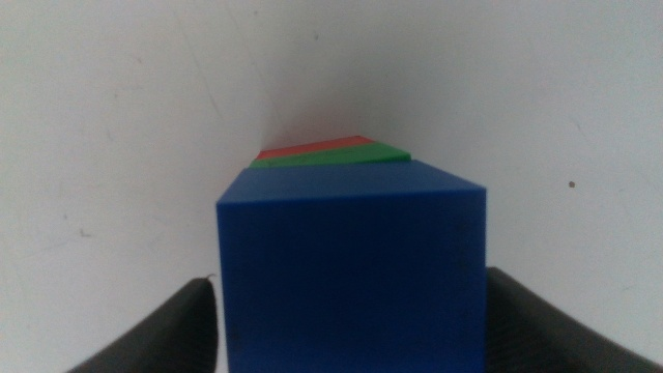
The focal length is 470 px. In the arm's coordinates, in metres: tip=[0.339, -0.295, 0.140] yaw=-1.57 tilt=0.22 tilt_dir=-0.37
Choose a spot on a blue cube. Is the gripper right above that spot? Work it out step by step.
Blue cube: at (352, 270)
Going straight down, the gripper lands at: (351, 301)
Gap right in the image ≈ -0.003 m
Gap up in the image ≈ 0.019 m
Image right, in the arm's axes = (cos(yaw), sin(yaw)) = (cos(-1.57), sin(-1.57)) = (0.001, -1.000)
Image up, in the arm's axes = (-sin(yaw), cos(yaw)) = (1.000, 0.001)
Move = gap right × image right + gap up × image up = -0.003 × (0.001, -1.000) + 0.019 × (1.000, 0.001) = (0.019, 0.003) m
New position = tip + move = (0.339, -0.295) + (0.019, 0.003) = (0.358, -0.292) m
Length of the move = √(0.019² + 0.003²) = 0.019 m
Lined up (within 0.02 m)? 0.019 < 0.02, so yes
